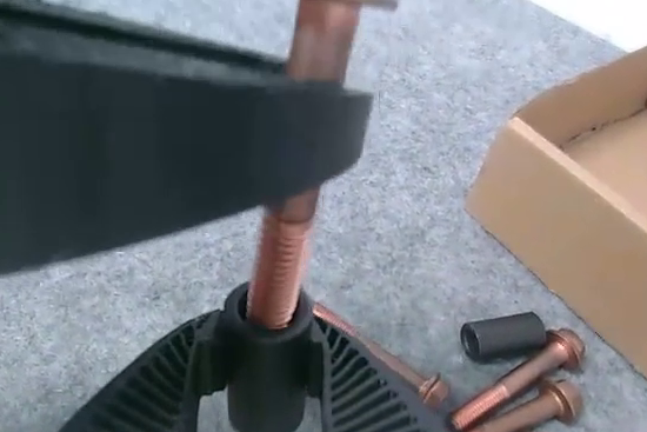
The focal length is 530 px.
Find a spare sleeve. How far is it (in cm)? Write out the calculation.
Location: (502, 337)
Opposite edges: (462, 345), (548, 331)
Size in the image = sqrt((548 - 462)**2 + (345 - 331)**2) = 87 px
True size ~ 3.9 cm
Depth = focal length * true size / size in the image = 530 * 3.9 / 87 = 23.8 cm
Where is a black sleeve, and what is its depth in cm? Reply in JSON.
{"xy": [265, 379], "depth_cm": 12.0}
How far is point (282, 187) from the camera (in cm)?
7.2
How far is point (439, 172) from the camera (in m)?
0.32
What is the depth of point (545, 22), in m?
0.43
